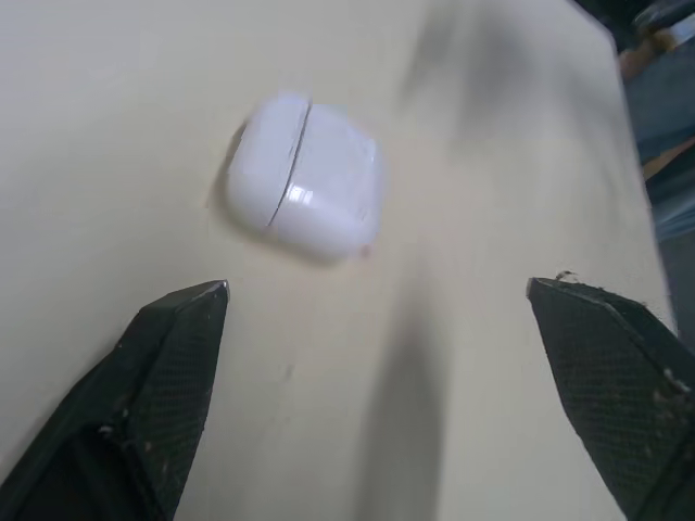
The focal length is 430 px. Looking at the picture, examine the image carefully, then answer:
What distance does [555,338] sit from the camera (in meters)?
0.089

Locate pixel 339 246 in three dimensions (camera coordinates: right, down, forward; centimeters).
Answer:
(-0.2, -0.4, 11.3)

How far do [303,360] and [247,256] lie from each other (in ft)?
0.102

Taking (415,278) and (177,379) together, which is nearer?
(177,379)

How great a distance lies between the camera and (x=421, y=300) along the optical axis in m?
0.133

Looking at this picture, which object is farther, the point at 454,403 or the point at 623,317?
the point at 454,403

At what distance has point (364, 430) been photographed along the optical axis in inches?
4.12

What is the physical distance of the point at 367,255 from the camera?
133mm

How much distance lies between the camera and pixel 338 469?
0.097m

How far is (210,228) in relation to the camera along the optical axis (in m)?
0.111

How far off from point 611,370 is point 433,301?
0.224 ft

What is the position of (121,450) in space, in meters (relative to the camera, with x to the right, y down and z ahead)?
(-0.030, 0.025, 0.057)

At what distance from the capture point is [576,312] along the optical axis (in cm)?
8.2

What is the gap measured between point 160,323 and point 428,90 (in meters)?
0.187

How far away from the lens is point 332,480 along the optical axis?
3.75 inches

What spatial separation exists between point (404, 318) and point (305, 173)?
51mm

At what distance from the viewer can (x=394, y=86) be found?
0.199 metres

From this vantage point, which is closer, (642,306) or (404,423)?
(642,306)

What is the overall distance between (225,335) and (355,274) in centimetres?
4.4

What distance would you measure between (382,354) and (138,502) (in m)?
0.070

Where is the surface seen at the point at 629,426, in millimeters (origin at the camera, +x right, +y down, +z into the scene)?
(43, 25, 64)
